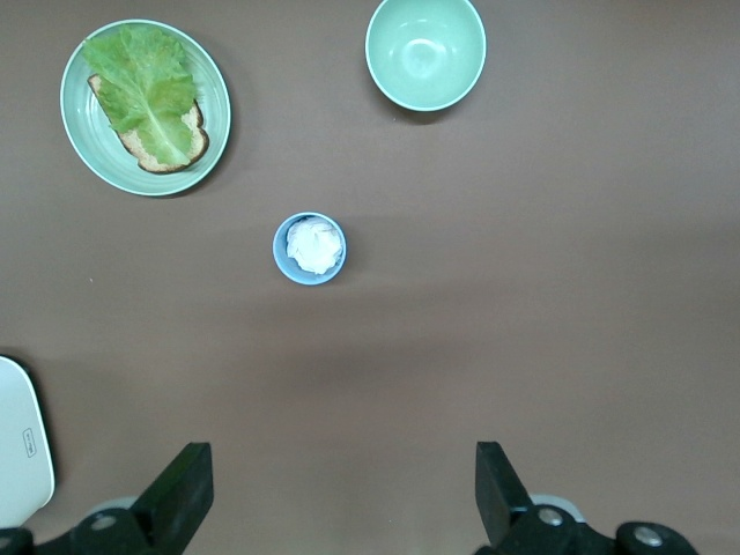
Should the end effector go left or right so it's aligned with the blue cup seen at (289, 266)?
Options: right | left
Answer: left
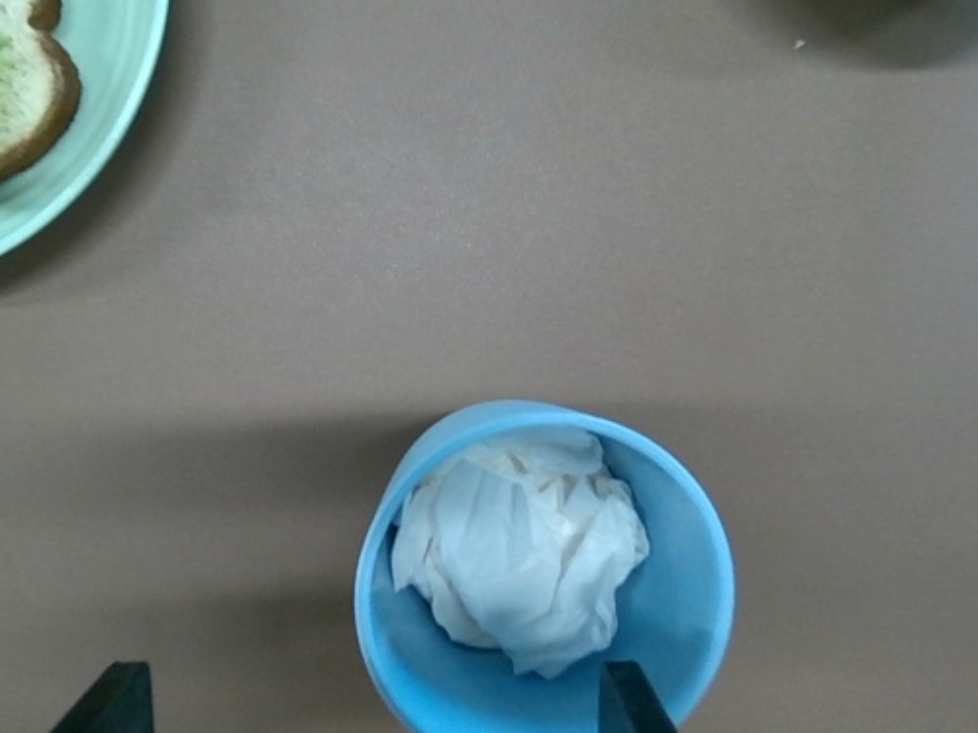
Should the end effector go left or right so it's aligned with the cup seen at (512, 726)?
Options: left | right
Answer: right
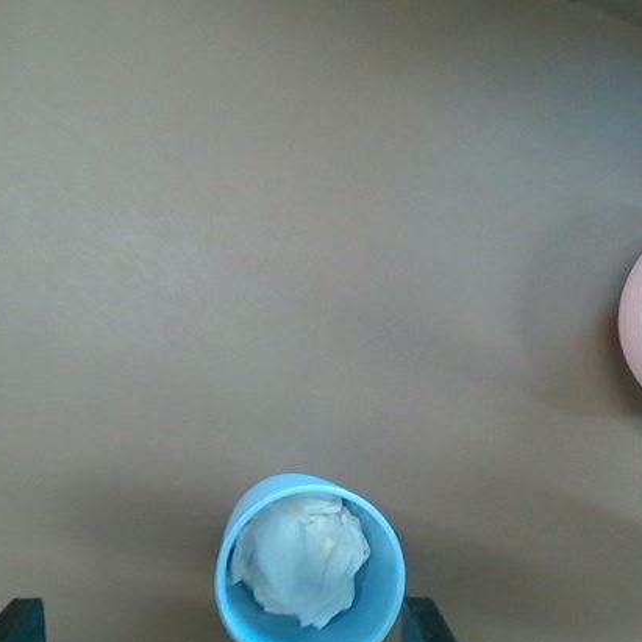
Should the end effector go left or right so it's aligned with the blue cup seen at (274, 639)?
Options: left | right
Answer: right
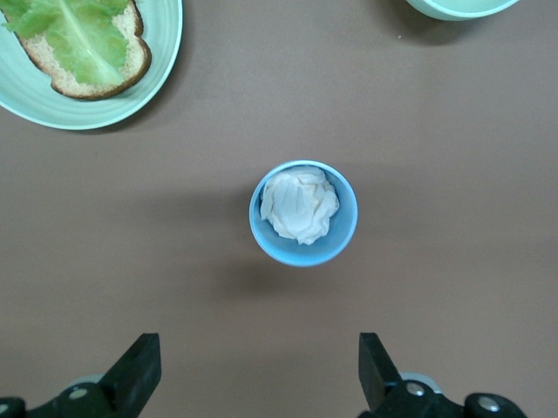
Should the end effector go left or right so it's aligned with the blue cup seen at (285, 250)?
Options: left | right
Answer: right
